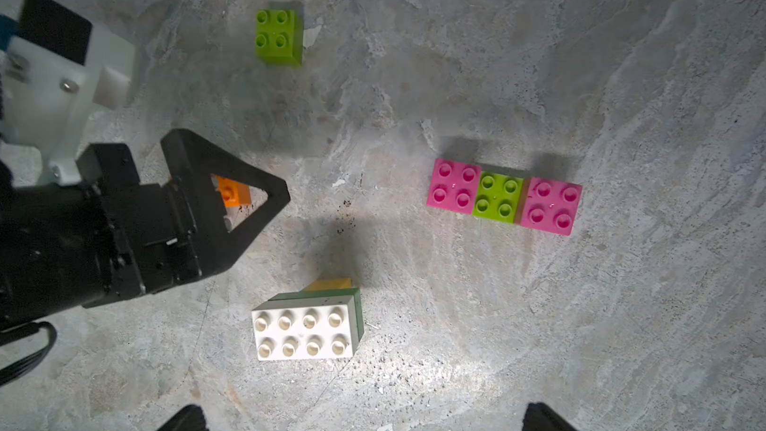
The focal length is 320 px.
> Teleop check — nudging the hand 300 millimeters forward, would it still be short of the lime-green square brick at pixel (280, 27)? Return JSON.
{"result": false}
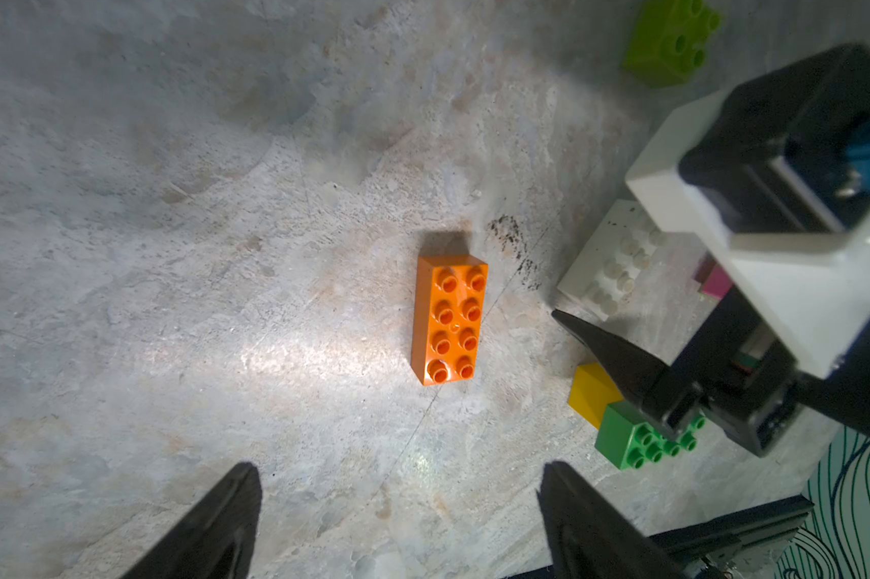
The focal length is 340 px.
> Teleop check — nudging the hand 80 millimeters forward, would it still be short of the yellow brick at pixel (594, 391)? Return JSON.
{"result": true}
